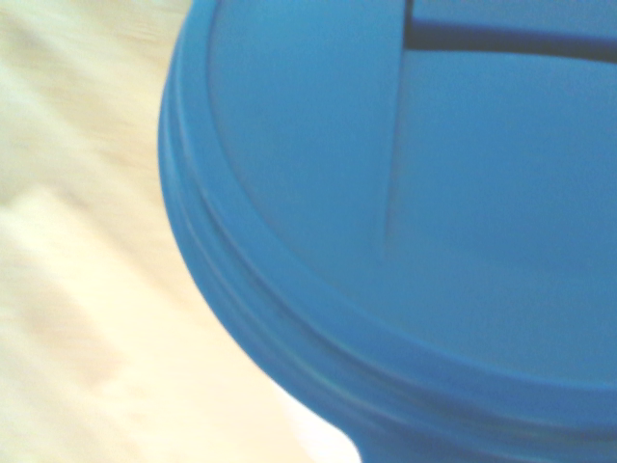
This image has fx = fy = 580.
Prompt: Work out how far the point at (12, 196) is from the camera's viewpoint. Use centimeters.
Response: Roughly 58 cm from the viewpoint.

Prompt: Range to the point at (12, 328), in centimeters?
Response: Its depth is about 53 cm.

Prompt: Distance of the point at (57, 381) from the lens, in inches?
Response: Roughly 20 in from the viewpoint.

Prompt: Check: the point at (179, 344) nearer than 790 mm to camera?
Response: yep

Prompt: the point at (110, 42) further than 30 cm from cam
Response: yep

